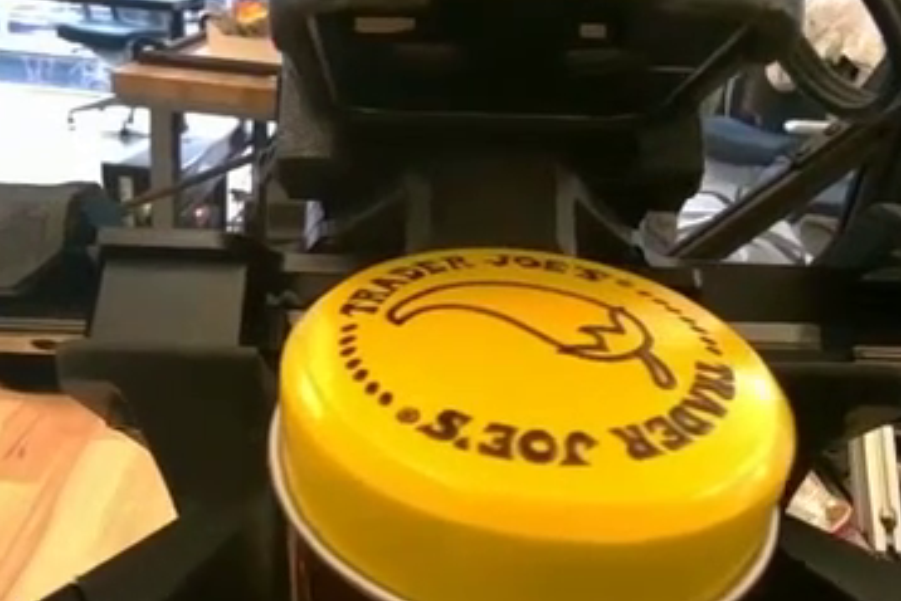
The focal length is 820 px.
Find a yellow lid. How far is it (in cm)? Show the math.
Position in the image: (539, 423)
Edges: (283, 401), (782, 485)
Apparent size = sqrt((782 - 283)^2 + (485 - 401)^2) = 506 px
Real size: about 4.3 cm
Depth = focal length * real size / apparent size = 820 * 4.3 / 506 = 7.0 cm
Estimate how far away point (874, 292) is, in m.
0.124
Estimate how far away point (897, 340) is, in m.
0.122
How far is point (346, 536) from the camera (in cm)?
6.8
